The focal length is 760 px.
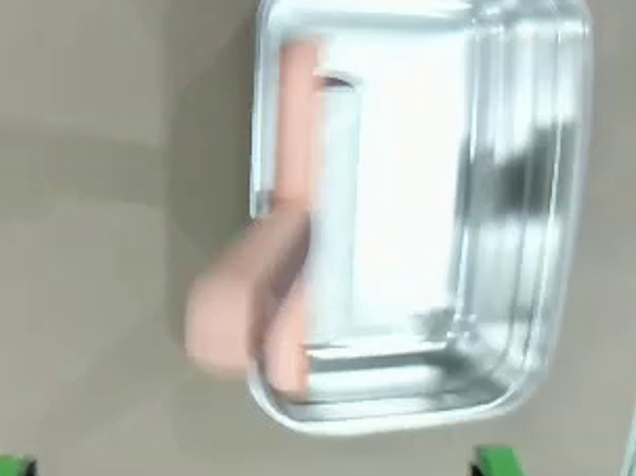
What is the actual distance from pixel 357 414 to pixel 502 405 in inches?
2.52

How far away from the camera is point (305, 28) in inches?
12.16

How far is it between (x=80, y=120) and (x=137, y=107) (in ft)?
0.078

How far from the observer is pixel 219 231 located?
1.061 ft

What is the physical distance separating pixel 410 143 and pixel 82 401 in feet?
0.613

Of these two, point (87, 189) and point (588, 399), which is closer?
point (87, 189)

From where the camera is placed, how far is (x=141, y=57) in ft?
0.971

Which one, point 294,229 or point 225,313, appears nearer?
point 225,313

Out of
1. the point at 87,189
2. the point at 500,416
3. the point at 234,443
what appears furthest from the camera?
the point at 500,416

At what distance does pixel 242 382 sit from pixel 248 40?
153 mm

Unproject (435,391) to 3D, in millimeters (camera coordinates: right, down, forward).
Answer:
(52, 67, 327)

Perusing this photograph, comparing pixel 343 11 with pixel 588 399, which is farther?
pixel 588 399

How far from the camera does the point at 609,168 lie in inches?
14.54

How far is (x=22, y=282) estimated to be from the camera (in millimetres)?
305

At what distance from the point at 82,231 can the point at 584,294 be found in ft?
0.829

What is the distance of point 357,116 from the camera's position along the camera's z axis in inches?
11.04

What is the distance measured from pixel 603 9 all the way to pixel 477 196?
0.374ft

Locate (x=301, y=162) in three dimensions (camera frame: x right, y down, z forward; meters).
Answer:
(-0.006, -0.026, 0.263)

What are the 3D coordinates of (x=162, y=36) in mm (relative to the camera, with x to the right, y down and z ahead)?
(-62, -82, 296)

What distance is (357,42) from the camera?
31.8cm

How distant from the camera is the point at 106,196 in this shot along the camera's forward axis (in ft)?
1.006

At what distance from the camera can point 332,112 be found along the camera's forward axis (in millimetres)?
273

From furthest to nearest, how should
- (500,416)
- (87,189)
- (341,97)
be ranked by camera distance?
(500,416), (87,189), (341,97)
